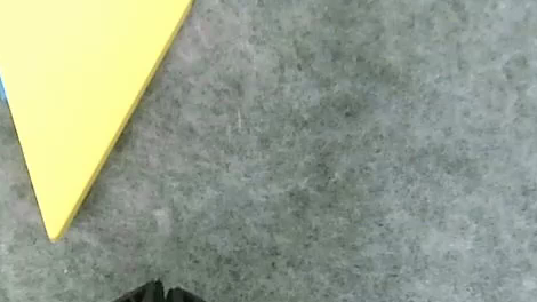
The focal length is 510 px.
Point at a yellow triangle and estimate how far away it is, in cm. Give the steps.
Position in the image: (83, 18)
Endpoints: (6, 93), (170, 44)
Size in pixels = √((170 - 6)² + (93 - 44)²) = 171 px
True size ≈ 4.3 cm
Depth = focal length · true size / size in pixels = 510 · 4.3 / 171 = 12.8 cm
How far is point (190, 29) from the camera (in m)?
0.141
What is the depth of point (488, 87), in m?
0.152
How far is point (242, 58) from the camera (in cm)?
14.2
